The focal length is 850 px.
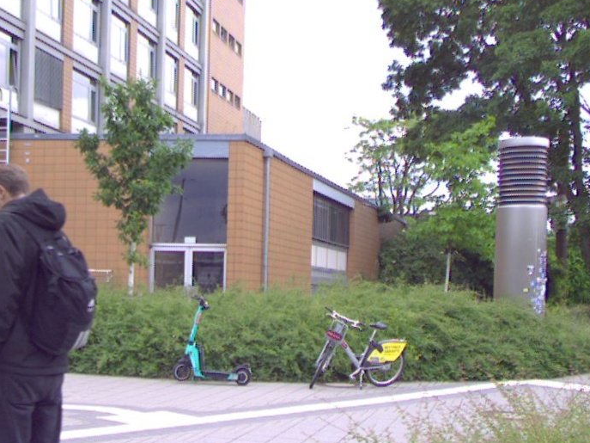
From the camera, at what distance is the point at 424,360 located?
45.6 feet

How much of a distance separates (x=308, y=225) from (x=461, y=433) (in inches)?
728

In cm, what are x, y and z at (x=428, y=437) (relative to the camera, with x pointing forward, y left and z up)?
(815, -125, -197)

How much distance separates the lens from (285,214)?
965 inches

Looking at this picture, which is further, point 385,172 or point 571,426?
point 385,172

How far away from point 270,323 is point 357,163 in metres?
58.6

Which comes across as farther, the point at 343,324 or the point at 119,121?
the point at 119,121

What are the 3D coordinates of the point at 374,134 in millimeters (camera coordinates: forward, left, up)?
(71345, -6309, 6650)

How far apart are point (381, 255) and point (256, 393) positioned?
26.6m

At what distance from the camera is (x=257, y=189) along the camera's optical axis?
22259mm

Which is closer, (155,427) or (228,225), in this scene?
(155,427)

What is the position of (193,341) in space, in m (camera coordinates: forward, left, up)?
(12.59, 1.52, -1.73)

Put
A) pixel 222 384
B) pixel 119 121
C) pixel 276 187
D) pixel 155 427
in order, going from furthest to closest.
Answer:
pixel 276 187, pixel 119 121, pixel 222 384, pixel 155 427

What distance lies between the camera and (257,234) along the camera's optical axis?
22.2m

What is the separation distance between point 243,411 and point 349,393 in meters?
2.49

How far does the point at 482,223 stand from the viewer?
20.8 meters

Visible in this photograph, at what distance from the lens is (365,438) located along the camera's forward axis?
795 cm

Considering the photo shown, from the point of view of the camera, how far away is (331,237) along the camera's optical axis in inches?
1194

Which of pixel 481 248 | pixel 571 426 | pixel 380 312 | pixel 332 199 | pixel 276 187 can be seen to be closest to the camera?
pixel 571 426

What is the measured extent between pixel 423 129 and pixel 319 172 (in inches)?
709

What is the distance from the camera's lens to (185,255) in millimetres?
21540

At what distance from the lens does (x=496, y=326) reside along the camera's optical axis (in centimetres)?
1512

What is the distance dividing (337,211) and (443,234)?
10679 mm
